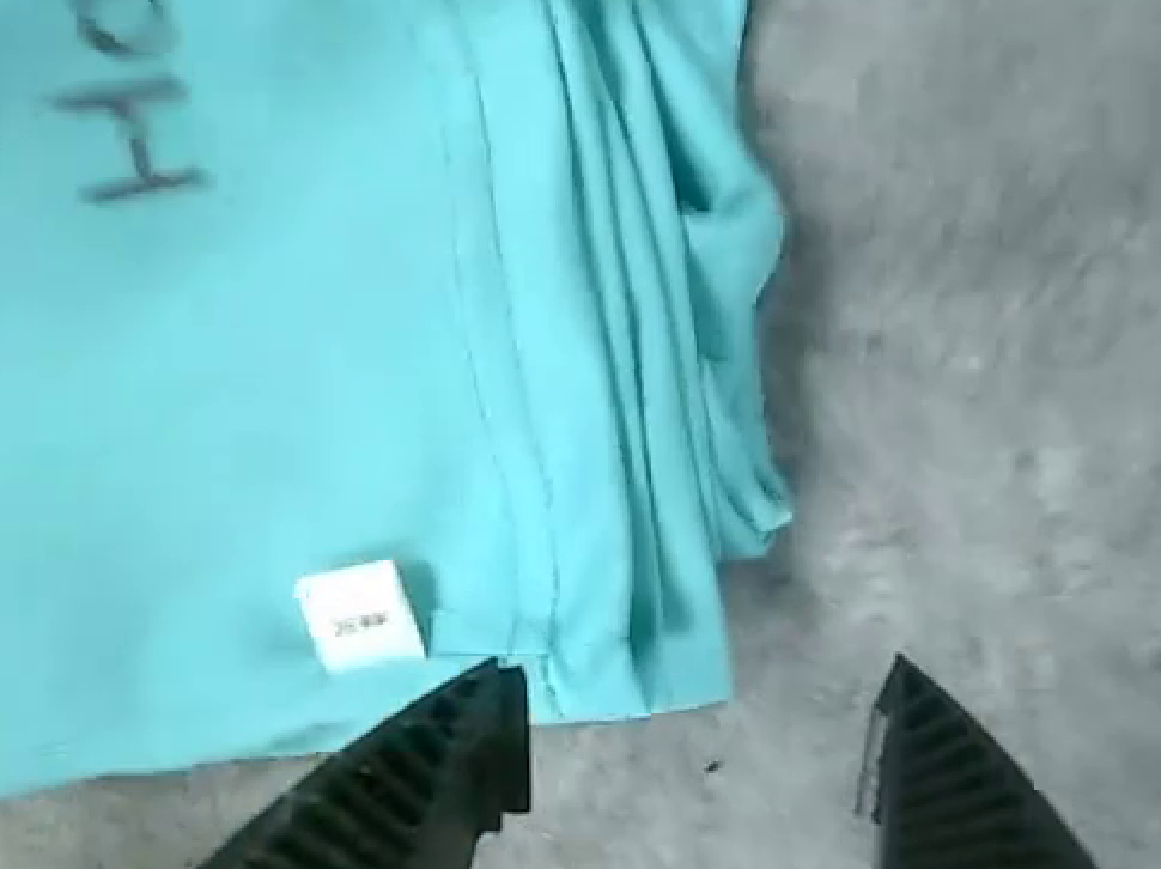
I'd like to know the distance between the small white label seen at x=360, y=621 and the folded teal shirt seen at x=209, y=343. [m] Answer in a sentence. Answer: The estimated distance from the folded teal shirt seen at x=209, y=343 to the small white label seen at x=360, y=621 is 0.049 m.
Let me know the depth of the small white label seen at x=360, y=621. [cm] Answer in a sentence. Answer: Along the camera's viewing axis, the small white label seen at x=360, y=621 is 17.7 cm out.
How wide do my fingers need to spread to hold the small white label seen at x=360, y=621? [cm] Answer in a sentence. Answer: To fit around the small white label seen at x=360, y=621, the fingers should spread 1.8 cm.
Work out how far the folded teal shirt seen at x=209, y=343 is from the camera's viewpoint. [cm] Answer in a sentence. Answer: Measured from the camera, the folded teal shirt seen at x=209, y=343 is 16.9 cm away.
